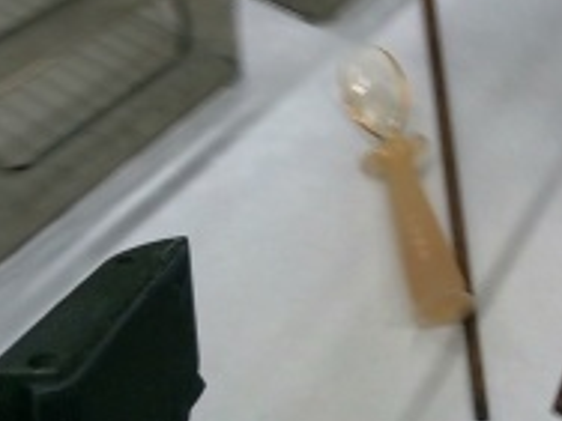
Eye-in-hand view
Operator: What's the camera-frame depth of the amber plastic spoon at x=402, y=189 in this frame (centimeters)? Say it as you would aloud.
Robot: twenty-five centimetres
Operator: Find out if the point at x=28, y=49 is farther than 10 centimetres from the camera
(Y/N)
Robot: Y
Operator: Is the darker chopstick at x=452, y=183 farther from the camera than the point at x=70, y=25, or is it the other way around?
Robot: the darker chopstick at x=452, y=183
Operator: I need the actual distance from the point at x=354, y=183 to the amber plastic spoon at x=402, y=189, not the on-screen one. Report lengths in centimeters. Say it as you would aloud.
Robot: two centimetres
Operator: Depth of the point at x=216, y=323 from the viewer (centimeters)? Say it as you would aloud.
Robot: twenty-two centimetres
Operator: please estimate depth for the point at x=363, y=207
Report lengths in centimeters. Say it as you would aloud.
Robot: twenty-five centimetres
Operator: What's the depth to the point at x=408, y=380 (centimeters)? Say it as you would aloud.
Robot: twenty centimetres
